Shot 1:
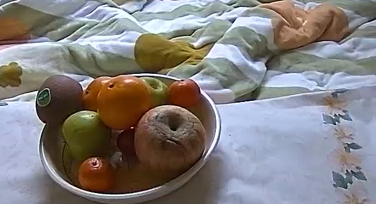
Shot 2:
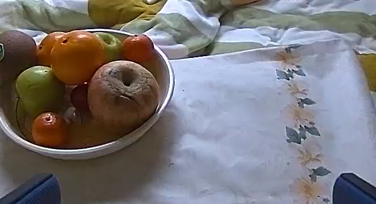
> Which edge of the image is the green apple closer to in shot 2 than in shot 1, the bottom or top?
top
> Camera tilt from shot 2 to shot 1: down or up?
up
